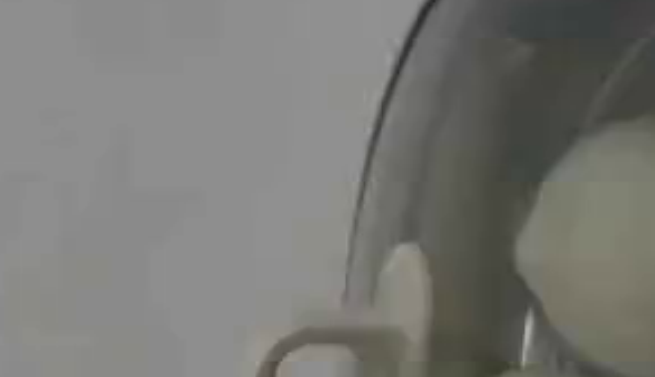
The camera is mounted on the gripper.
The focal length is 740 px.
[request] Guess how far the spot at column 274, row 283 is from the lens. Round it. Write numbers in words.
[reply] fifty centimetres
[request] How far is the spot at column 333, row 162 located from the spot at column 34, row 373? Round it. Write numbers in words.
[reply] twenty-four centimetres
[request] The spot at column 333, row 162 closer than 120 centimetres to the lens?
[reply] yep
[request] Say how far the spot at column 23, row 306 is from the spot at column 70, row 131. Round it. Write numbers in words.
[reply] twelve centimetres
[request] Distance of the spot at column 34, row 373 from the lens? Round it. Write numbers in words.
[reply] forty-six centimetres
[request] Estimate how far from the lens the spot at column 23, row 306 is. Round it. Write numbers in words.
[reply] forty-six centimetres
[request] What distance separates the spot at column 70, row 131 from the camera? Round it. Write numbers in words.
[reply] forty-eight centimetres
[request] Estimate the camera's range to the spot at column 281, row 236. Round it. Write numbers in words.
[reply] fifty centimetres
